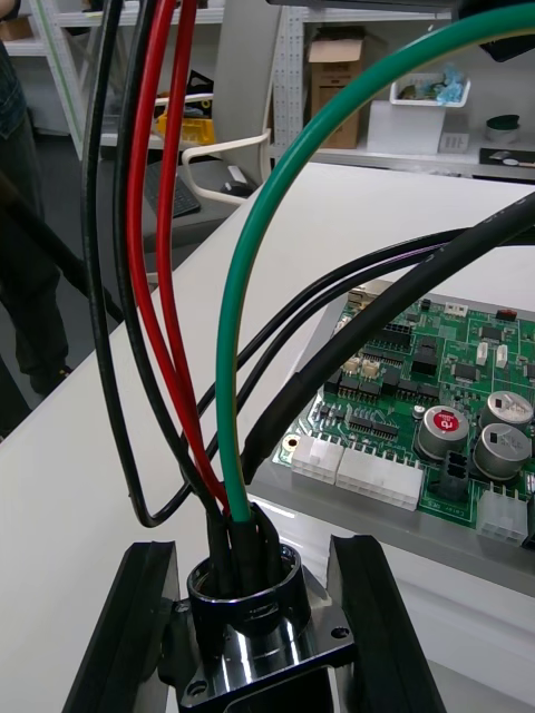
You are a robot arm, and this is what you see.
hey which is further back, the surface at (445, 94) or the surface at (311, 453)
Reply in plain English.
The surface at (445, 94) sits farther back.
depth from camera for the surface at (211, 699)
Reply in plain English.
7.4 cm from the camera.
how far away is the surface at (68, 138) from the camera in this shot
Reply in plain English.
I'd estimate 308.1 cm.
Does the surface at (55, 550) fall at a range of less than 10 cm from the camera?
no
